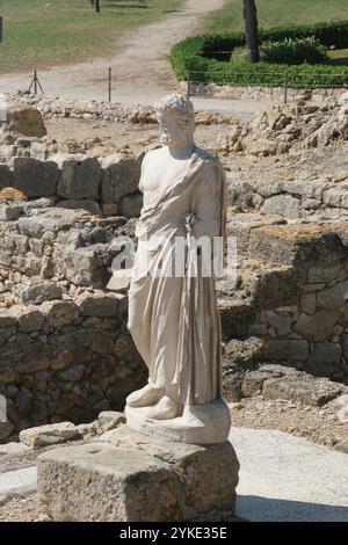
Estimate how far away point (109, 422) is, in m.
12.770
